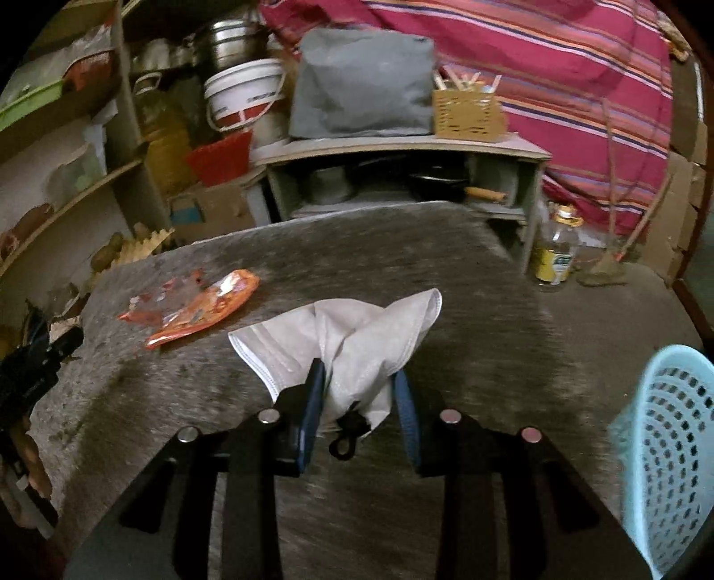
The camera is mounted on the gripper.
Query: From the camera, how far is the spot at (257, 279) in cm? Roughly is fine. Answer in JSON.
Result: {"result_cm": 27}
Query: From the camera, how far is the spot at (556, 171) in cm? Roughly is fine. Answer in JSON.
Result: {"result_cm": 82}
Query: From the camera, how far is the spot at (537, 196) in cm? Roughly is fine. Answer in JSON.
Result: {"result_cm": 58}
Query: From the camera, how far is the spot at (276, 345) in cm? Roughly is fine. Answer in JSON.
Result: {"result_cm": 15}
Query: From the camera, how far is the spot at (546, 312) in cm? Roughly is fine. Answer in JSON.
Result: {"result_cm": 21}
